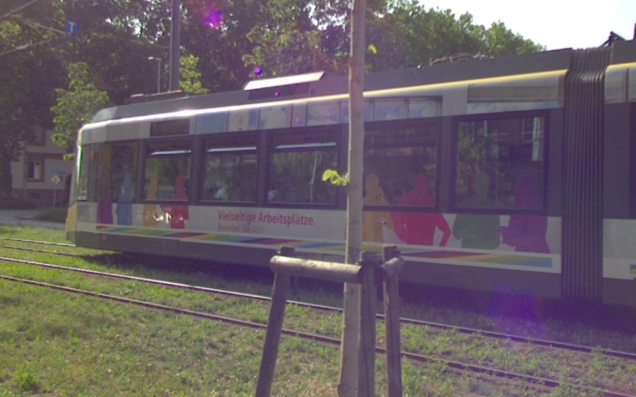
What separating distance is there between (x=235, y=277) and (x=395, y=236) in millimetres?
4148

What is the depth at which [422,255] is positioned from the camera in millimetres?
9409

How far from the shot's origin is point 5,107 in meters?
52.1

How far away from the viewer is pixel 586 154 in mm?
10446

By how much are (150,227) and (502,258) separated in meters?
7.52

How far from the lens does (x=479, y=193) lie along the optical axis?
8.90 metres

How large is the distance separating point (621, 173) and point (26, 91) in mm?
49684

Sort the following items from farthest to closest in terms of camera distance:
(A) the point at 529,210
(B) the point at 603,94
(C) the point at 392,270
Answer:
(C) the point at 392,270
(A) the point at 529,210
(B) the point at 603,94

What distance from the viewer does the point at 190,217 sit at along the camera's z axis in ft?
41.9

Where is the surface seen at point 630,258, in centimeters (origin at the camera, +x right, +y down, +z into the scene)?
(345, 64, 758)

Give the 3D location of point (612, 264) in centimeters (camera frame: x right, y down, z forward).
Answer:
(331, 71, 774)

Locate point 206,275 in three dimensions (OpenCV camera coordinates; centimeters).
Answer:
(-199, 133, 1254)

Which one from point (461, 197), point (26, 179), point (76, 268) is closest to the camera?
point (461, 197)

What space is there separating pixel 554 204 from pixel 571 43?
88.5 inches

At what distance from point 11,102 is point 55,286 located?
4341 centimetres

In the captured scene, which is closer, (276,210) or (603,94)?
(603,94)

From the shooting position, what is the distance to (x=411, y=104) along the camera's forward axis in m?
9.64

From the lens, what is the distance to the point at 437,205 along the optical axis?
9294 mm

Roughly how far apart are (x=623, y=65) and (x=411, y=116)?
9.48ft

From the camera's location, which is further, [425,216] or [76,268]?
[76,268]

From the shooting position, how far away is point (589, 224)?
7.87 metres

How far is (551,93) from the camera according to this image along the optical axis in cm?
829

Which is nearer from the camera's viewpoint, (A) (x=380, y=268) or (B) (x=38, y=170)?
(A) (x=380, y=268)
